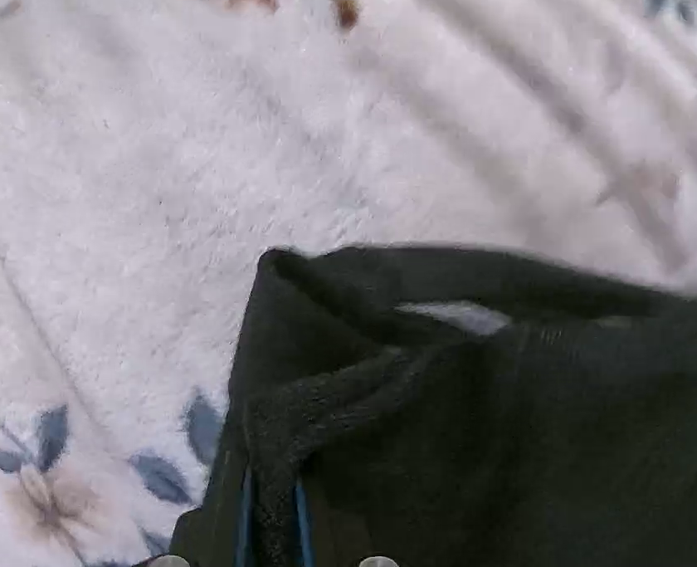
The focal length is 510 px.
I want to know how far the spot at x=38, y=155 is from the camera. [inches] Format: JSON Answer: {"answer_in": 6.3}
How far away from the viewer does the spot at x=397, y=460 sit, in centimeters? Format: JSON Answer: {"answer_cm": 14.3}
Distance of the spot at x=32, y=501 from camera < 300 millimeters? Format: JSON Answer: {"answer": true}
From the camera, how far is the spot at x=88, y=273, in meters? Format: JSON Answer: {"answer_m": 0.161}
